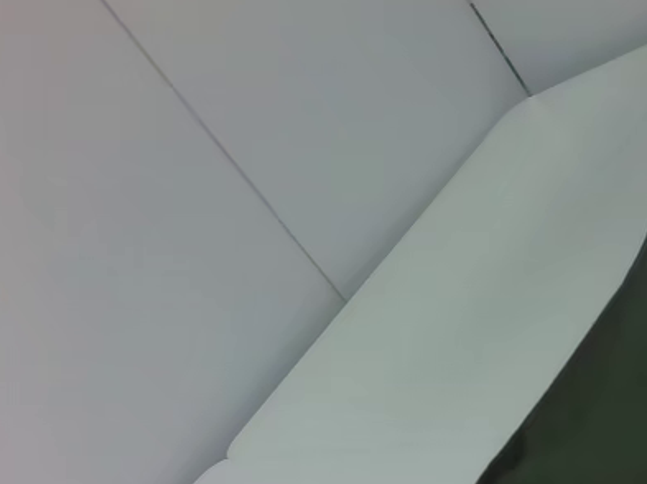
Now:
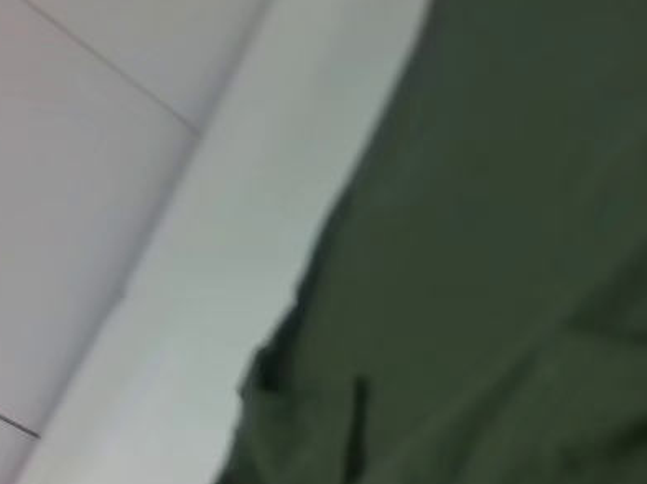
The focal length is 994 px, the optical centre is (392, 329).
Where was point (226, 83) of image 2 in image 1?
[384, 255]
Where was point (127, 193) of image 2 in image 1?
[257, 346]
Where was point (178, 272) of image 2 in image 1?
[293, 454]
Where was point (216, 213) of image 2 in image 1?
[350, 399]
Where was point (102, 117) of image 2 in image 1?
[254, 264]
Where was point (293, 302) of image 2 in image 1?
out of view
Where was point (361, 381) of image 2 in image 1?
out of view
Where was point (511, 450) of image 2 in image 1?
out of view
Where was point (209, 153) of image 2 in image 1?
[353, 327]
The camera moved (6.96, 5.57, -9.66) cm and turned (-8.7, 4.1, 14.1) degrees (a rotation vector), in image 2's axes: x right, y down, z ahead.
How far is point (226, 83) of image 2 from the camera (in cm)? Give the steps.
Match in image 1: (384, 255)
Lens distortion: small
Without the rotation = (384, 255) rotated by (8.7, -4.1, -14.1) degrees = (275, 114)
Parallax in x = 275 - 226 = 49 px
Pixels from centre = 275 - 392 = -117 px
Depth = (focal length * move right - pixels from centre * move ahead) / parallax = (994 * 6.96 - (-117) * (-9.66)) / 49 = (6918.24 - 1130.22) / 49 = 5788.02 / 49 = 118.1 cm
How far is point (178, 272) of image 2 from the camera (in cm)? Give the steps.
Match in image 1: (293, 454)
Lens distortion: small
Without the rotation = (293, 454) rotated by (8.7, -4.1, -14.1) degrees = (237, 333)
Parallax in y = 333 - 272 = 61 px
Pixels from centre = 333 - 329 = 4 px
Depth = (focal length * move down - pixels from centre * move ahead) / parallax = (994 * 5.57 - 4 * (-9.66)) / 61 = (5536.58 - (-38.64)) / 61 = 5575.22 / 61 = 91.4 cm
